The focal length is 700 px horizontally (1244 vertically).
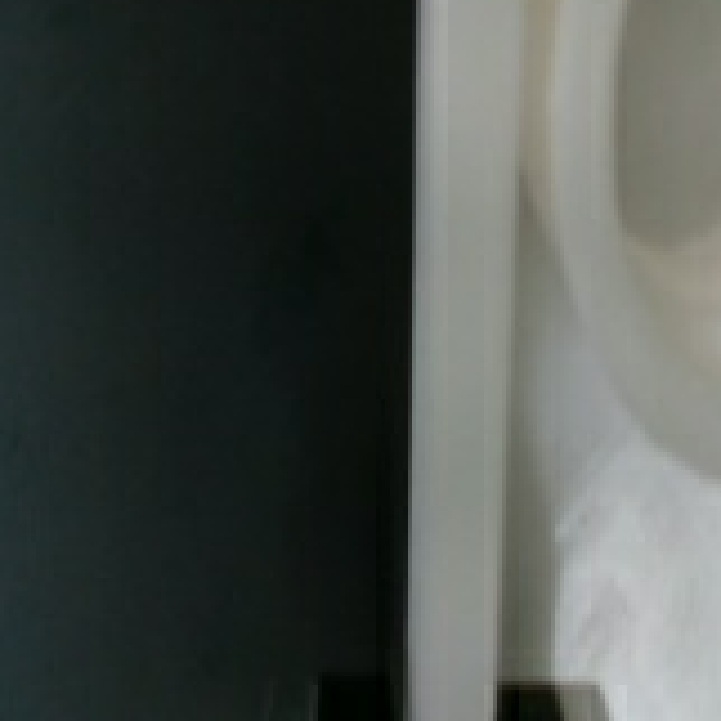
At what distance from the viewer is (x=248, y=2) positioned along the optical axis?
8.0 centimetres

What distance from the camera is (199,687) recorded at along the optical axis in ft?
0.32

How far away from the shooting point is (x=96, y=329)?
8.9 cm

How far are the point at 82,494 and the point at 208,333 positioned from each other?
0.02 m

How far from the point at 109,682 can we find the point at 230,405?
0.098 ft

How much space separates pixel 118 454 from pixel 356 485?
0.03 m

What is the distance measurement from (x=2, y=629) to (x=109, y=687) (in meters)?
0.01

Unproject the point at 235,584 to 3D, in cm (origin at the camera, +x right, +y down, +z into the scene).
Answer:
(-1.7, 1.7, 9.5)

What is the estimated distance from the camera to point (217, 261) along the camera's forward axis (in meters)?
0.09

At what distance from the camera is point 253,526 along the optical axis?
0.306 ft

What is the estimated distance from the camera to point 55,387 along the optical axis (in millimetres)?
91

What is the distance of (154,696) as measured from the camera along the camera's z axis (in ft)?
0.33

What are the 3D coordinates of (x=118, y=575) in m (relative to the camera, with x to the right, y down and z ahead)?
(-0.032, 0.016, 0.096)

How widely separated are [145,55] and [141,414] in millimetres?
25

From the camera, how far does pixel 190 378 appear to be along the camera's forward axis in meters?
0.09

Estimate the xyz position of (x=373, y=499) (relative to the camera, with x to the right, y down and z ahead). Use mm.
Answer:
(2, 10, 92)

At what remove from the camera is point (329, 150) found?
3.27 inches
